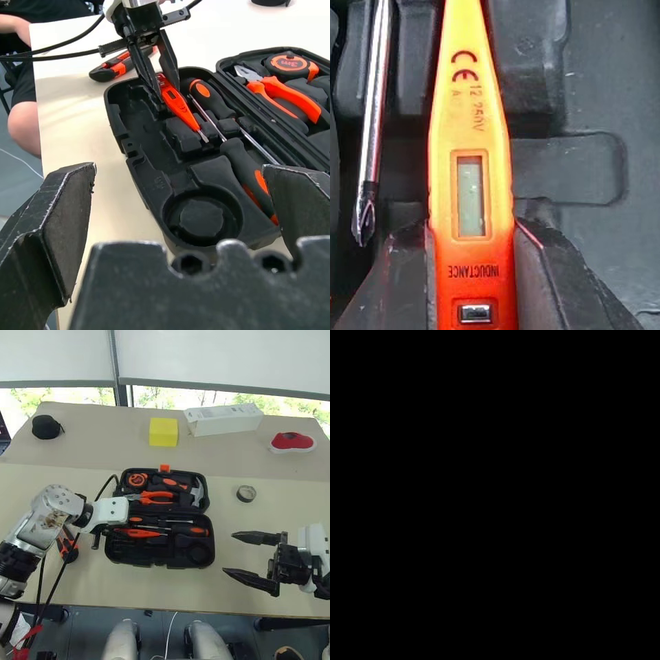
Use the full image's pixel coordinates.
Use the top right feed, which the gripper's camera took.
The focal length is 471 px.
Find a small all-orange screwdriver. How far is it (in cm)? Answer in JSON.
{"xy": [470, 197], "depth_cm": 9.2}
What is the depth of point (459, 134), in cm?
9.5
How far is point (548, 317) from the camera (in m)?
0.068
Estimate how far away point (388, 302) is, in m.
0.070
